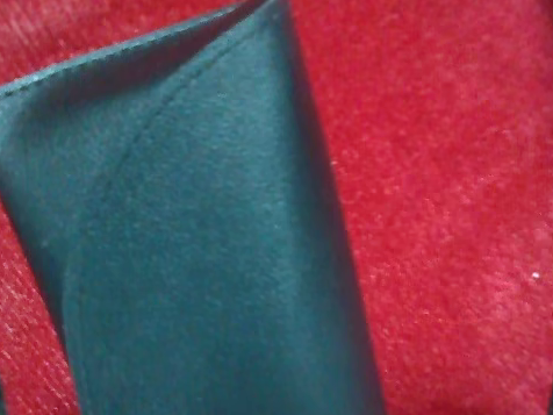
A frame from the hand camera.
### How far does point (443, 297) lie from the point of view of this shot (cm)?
18.7

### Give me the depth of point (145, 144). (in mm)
135

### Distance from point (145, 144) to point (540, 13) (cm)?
10.4

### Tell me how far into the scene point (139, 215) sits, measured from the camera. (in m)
0.137

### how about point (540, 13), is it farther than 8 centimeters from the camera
yep

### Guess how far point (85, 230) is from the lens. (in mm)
140

